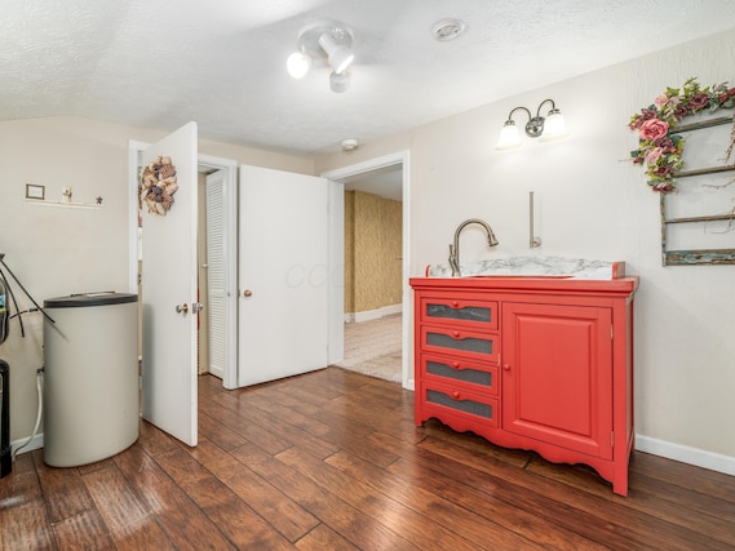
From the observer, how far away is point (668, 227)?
1.99 metres

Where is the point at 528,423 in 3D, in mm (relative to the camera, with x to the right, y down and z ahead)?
(881, 811, 1961)

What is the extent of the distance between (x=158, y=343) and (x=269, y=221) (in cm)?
144

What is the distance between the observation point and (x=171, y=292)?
2.34 m

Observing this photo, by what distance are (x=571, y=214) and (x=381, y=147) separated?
177 centimetres

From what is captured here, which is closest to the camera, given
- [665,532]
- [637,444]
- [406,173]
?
[665,532]

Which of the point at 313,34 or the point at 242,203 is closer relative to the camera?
the point at 313,34

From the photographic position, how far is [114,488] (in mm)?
1812

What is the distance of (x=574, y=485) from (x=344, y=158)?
3.21 m

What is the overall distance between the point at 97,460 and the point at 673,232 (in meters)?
3.48

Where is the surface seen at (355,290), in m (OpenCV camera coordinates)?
(-0.23, 0.29, 6.84)

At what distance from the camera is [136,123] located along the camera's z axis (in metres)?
2.71

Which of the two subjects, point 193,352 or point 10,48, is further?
point 193,352

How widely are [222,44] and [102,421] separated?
218cm

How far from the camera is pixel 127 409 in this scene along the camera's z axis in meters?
2.18

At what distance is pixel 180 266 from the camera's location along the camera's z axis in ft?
7.41

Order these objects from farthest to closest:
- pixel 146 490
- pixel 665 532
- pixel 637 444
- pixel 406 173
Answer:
pixel 406 173
pixel 637 444
pixel 146 490
pixel 665 532

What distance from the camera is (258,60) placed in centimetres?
197

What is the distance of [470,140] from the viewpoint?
275cm

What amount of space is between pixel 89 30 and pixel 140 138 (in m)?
1.36

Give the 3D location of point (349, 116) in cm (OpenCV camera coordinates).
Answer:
(-14, -124, 280)

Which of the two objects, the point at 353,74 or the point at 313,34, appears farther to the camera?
the point at 353,74

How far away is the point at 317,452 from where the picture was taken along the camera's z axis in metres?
2.12
